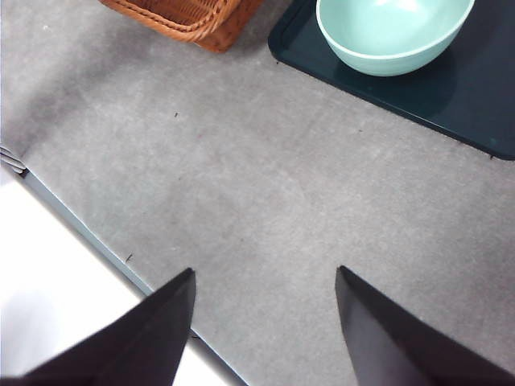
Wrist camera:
Operator: Q: lateral offset of the green bowl at (385, 38) from the end effector's fingertips. Measure in centimetres.
Robot: Right 11.2 centimetres
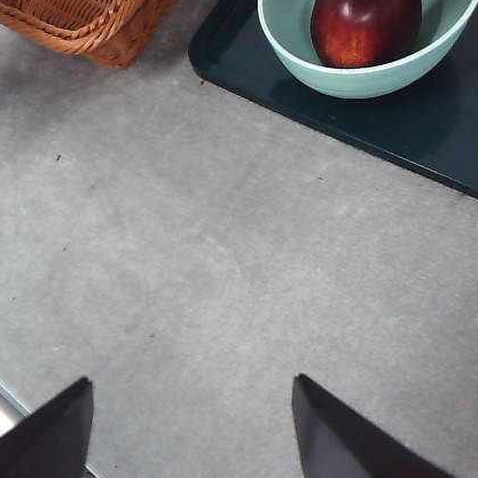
Operator: Q: lateral offset of the green bowl at (284, 15) from the end effector's fingertips. Measure in centimetres.
Robot: Right 5.8 centimetres
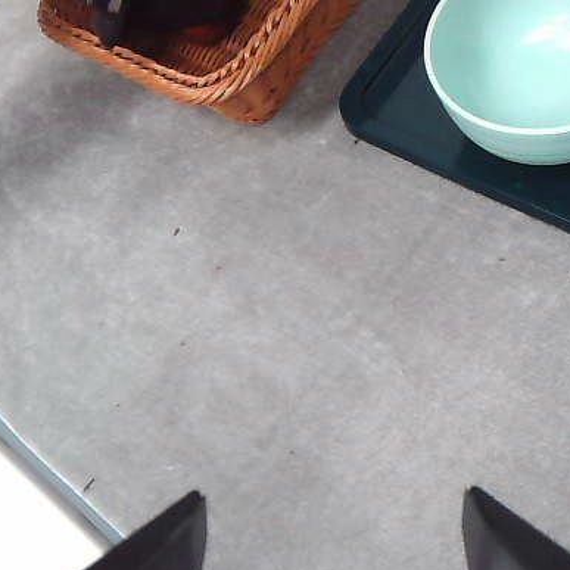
Operator: Q: lateral offset of the green bowl at (547, 81) from the end effector's fingertips. Measure in centimetres.
Robot: Right 11.5 centimetres
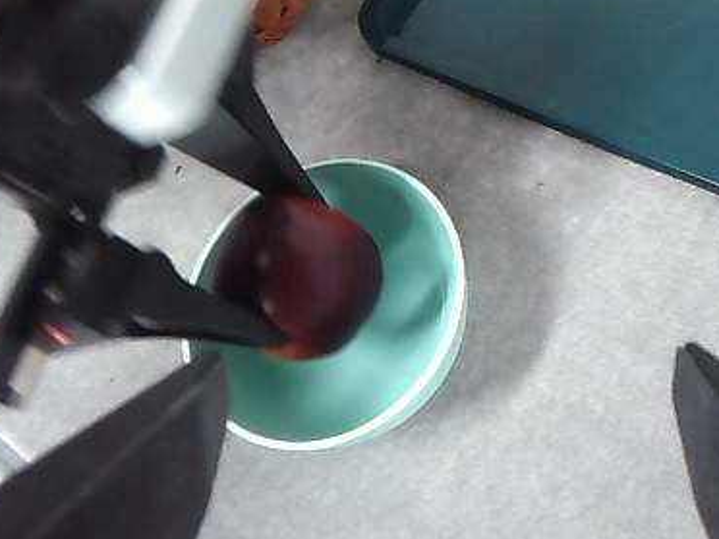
Operator: Q: lateral offset of the green bowl at (343, 398) from the end effector's fingertips. Measure in centimetres.
Robot: Left 4.6 centimetres
